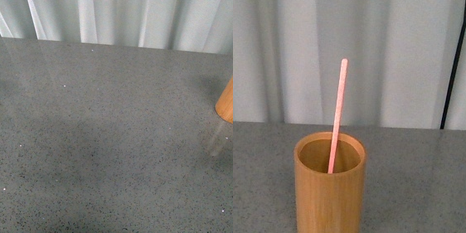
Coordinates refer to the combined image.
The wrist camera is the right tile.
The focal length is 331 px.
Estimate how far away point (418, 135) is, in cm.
64.2
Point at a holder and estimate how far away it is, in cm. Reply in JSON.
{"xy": [330, 192], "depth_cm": 34.7}
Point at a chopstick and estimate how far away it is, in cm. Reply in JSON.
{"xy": [338, 114], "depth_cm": 39.6}
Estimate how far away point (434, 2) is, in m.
0.531
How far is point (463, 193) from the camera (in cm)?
50.0
